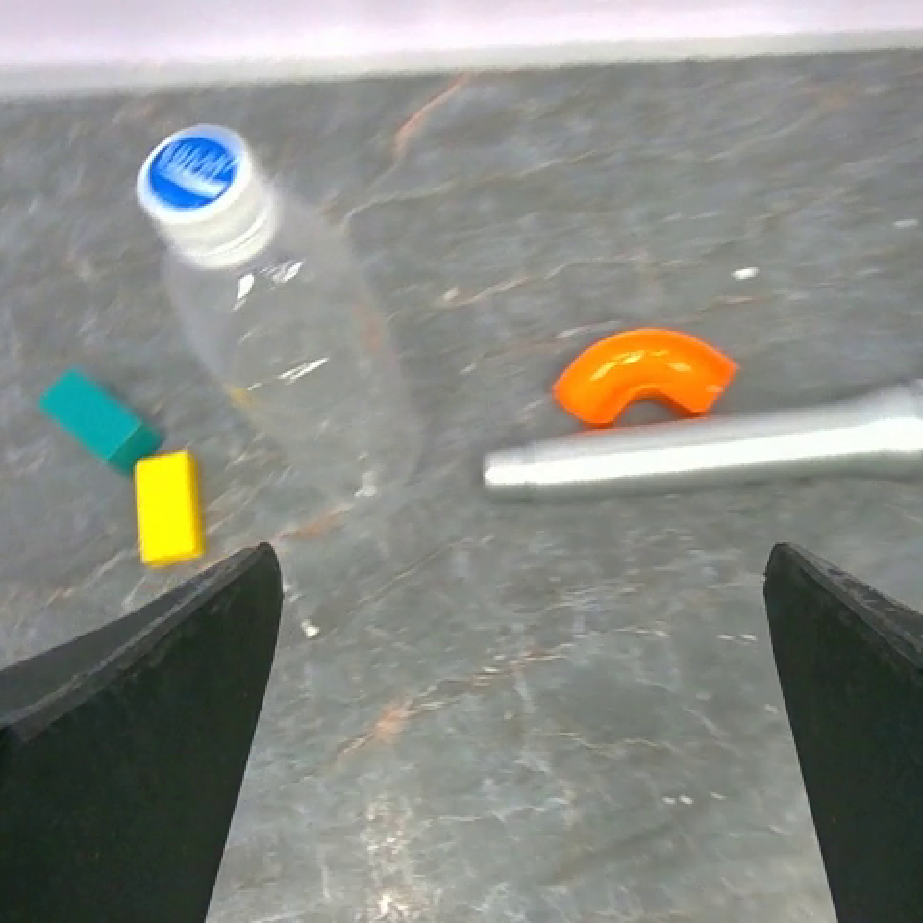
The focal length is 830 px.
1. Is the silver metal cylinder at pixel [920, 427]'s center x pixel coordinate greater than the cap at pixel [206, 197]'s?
yes
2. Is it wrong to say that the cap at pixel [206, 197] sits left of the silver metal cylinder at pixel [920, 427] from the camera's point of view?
no
